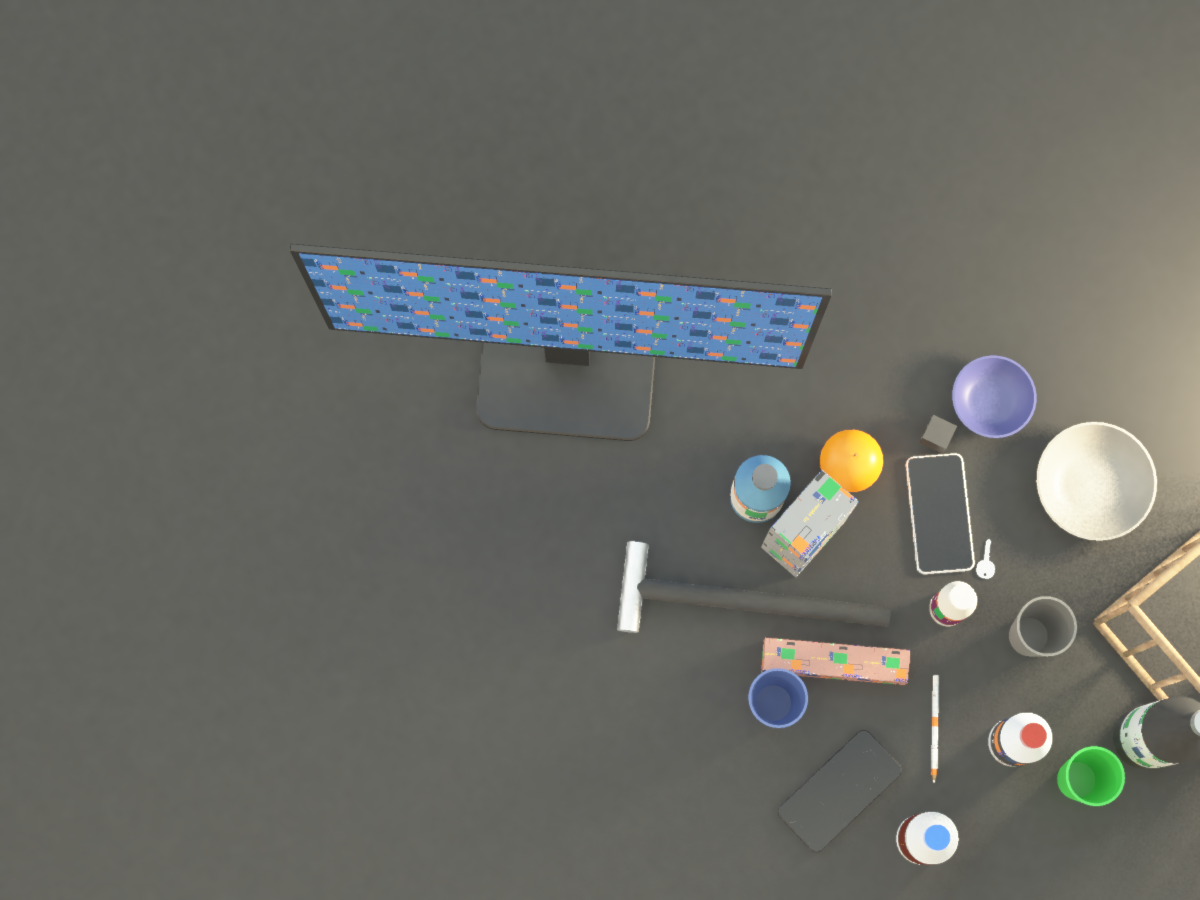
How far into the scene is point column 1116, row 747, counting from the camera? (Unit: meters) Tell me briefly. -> Point column 1116, row 747 sits 2.80 m from the camera.
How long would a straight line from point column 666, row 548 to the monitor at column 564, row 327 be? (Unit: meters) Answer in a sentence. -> The estimated distance from the monitor at column 564, row 327 to point column 666, row 548 is 0.36 m.
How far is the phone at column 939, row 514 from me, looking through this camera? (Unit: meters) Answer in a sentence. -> The phone at column 939, row 514 sits 2.85 m from the camera.
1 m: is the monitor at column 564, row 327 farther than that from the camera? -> Yes
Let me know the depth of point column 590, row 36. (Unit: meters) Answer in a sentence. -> Point column 590, row 36 has a depth from the camera of 2.97 m.
